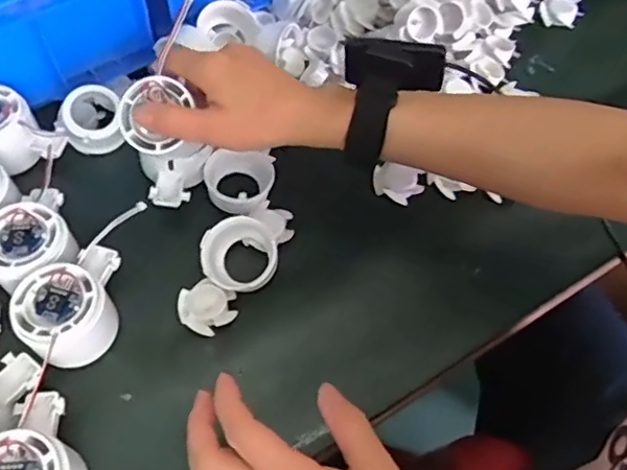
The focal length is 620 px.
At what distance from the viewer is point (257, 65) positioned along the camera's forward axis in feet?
1.369

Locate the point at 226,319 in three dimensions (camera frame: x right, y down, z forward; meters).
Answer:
(-0.062, 0.060, 0.438)

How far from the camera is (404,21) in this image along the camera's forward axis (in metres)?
0.520

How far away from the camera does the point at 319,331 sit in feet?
1.463

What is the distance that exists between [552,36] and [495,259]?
265mm

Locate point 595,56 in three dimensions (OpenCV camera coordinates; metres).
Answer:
(0.273, -0.173, 0.598)

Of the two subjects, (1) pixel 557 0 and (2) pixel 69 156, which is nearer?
(2) pixel 69 156

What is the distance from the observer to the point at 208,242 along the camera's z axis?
0.444m

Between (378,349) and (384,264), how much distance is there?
0.237 ft

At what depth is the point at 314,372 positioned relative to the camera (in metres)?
0.431

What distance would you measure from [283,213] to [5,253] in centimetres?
19.9

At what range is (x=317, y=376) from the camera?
0.431m

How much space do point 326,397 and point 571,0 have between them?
0.489 metres

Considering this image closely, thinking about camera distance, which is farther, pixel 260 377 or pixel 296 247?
pixel 296 247

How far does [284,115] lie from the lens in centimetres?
40.9

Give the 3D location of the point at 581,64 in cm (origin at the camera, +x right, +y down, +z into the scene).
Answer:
(25.7, -16.4, 59.0)

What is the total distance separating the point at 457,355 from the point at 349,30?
30.5 centimetres

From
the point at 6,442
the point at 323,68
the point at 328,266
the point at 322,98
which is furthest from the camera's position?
the point at 323,68

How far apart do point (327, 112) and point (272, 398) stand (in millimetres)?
198

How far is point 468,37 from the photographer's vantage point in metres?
0.543

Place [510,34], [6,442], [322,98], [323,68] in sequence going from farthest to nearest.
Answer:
[510,34]
[323,68]
[322,98]
[6,442]

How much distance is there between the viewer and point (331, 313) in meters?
0.456
